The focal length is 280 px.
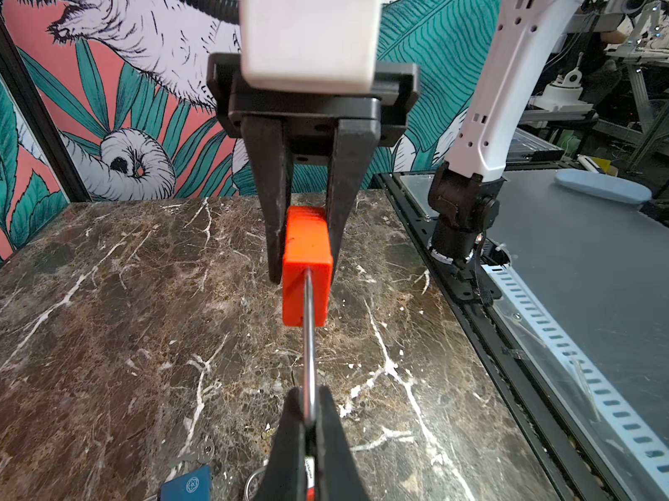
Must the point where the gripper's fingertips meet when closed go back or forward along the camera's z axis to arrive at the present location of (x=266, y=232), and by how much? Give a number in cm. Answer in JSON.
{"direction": "forward", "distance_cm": 4.6}

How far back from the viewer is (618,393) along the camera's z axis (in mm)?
344

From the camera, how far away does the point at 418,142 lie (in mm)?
714

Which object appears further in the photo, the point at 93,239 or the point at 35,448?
the point at 93,239

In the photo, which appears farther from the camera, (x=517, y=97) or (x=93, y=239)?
(x=93, y=239)

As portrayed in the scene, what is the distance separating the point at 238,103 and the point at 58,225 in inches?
25.23

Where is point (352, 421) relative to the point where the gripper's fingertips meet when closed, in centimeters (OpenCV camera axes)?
(2.6, 11.8, 20.5)

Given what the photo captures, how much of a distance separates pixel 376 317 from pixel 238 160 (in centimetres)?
48.4

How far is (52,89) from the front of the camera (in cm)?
50.8

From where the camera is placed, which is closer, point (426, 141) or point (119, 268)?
point (119, 268)

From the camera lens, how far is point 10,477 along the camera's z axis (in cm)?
23.7

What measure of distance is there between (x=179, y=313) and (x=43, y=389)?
0.505 ft

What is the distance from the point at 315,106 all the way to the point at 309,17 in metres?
0.061

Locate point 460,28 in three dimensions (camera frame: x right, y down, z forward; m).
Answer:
(0.254, -0.422, 0.584)

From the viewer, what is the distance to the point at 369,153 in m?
0.133

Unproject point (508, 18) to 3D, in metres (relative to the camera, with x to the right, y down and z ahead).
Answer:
(0.185, -0.233, 0.312)

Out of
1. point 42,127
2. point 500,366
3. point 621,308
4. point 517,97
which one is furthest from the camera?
point 42,127

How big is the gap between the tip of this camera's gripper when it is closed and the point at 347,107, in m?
0.114

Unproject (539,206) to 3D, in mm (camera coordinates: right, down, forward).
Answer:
(437, -90, 645)

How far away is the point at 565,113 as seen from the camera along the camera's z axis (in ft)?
3.752

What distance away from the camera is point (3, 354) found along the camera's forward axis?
0.317 meters

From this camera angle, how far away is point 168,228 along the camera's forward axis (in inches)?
20.74

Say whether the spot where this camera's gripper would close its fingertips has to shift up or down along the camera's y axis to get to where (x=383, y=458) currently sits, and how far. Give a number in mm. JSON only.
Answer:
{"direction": "down", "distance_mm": 137}

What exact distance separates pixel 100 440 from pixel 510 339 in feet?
1.572

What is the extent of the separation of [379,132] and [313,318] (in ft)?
0.277

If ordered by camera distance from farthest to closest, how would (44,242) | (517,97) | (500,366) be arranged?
(44,242)
(500,366)
(517,97)

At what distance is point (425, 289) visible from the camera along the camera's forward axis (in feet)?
1.470
